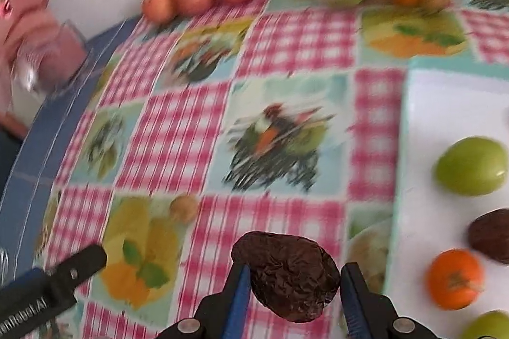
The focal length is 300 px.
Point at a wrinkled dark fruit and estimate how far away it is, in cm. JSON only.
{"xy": [286, 281], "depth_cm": 11.3}
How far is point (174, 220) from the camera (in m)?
0.242
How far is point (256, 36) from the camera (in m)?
0.300
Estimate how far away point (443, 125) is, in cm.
19.8
